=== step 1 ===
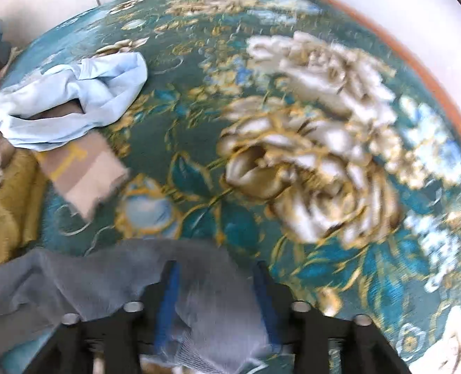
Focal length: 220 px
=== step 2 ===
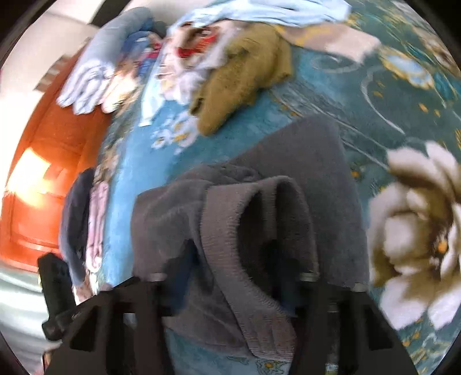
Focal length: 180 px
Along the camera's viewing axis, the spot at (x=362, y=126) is 4.6 in out.
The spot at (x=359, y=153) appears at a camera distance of 4.6 in.
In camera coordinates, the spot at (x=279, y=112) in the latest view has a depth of 6.9 in.
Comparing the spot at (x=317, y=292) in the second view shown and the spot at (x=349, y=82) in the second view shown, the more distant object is the spot at (x=349, y=82) in the second view shown.
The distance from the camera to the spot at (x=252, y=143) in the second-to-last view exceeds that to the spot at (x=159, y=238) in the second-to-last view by 2.1 in.
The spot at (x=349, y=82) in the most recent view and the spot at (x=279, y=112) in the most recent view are 3.7 in apart.
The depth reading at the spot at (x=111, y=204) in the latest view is 19.0 in.
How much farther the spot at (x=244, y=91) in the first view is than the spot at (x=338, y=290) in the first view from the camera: 4.5 in.
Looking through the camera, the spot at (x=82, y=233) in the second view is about 16.8 in away.
